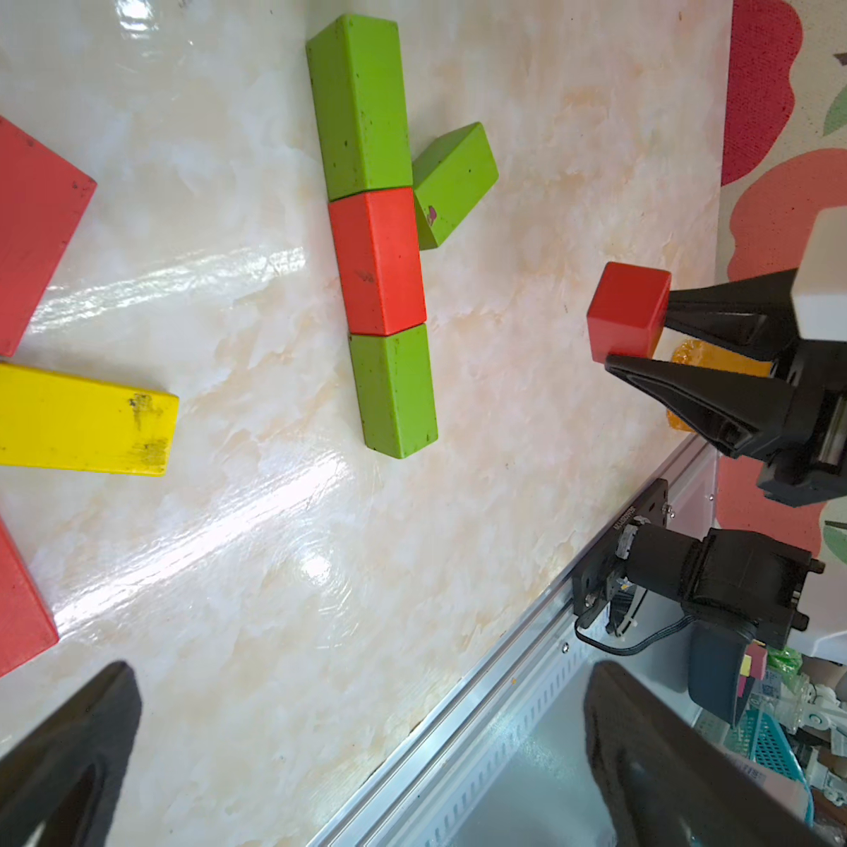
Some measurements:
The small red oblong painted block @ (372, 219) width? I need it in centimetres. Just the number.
3.9
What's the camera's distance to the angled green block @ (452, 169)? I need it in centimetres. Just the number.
23.5
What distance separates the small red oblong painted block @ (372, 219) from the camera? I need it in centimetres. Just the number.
20.9
